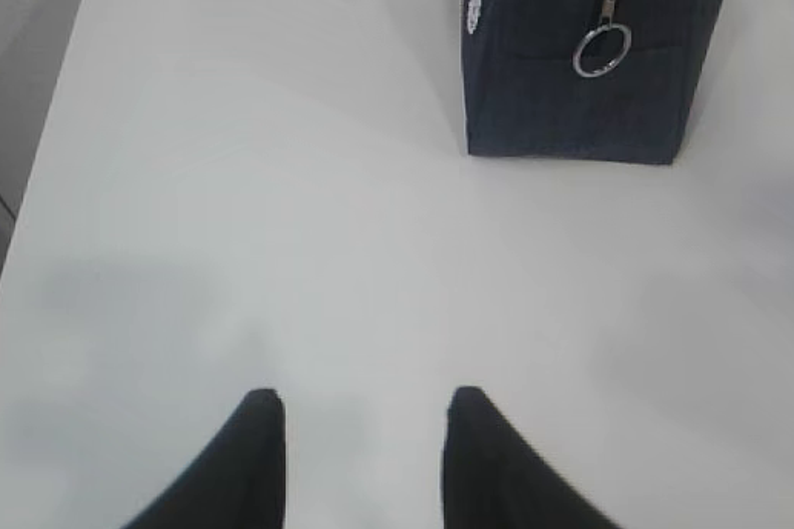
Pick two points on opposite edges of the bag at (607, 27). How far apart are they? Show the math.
Actual span ≈ 14.2 cm
Edge pixels: (462, 23), (711, 31)
Span in pixels = √((711 - 462)² + (31 - 23)²) = 249 px
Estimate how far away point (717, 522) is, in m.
0.33
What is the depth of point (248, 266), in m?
0.44
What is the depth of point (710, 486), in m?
0.34
